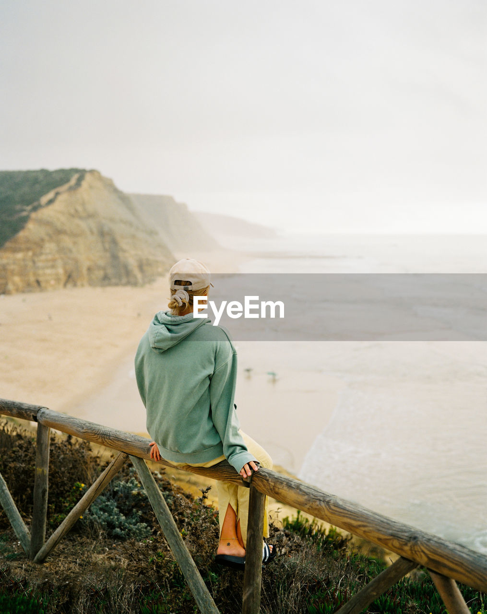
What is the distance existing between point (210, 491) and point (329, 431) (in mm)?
3901

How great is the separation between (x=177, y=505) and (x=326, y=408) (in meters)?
7.07

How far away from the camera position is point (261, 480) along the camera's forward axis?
2.08 metres

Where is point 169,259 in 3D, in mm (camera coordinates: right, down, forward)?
(-6338, -4068, 42625)

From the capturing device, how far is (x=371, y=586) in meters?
1.84

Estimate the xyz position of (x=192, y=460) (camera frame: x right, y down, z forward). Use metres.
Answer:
(-0.23, 0.68, 2.21)

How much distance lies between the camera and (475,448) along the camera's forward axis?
8.99m

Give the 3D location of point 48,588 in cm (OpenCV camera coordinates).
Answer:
(-112, 162, 288)

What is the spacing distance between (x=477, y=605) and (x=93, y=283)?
31375 mm

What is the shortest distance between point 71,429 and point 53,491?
5.11 ft

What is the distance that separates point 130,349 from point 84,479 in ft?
43.0

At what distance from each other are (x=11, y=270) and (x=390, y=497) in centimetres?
2728

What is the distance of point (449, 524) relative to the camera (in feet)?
20.9

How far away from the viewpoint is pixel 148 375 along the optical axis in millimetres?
2250

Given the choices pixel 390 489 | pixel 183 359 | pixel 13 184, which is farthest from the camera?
pixel 13 184

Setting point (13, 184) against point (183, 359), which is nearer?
point (183, 359)

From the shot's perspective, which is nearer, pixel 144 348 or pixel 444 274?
pixel 144 348

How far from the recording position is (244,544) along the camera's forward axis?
7.65ft

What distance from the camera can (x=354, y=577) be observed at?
10.5ft

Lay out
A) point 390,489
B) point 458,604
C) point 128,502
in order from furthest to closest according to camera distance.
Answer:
point 390,489, point 128,502, point 458,604

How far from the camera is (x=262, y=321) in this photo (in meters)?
22.9

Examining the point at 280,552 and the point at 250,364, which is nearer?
the point at 280,552

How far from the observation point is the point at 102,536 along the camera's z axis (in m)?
3.79
